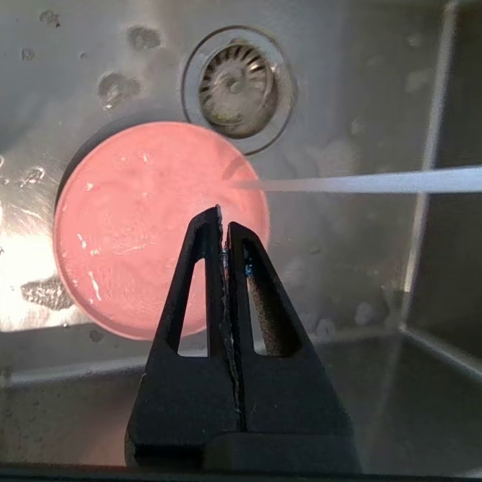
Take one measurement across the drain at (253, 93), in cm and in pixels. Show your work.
Actual size ≈ 11.2 cm
Opposite edges: (191, 57), (288, 113)
Size in the image = √((288 − 191)² + (113 − 57)²) = 112 px
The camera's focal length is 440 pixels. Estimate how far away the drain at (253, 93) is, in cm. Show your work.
Depth = focal length × actual size / size in the image = 440 × 11.2 / 112 = 44.0 cm
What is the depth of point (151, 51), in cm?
38.3
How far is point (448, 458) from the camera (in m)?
0.35
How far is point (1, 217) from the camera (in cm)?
36.2
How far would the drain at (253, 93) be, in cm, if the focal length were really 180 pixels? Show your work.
Depth = focal length × actual size / size in the image = 180 × 11.2 / 112 = 18.0 cm
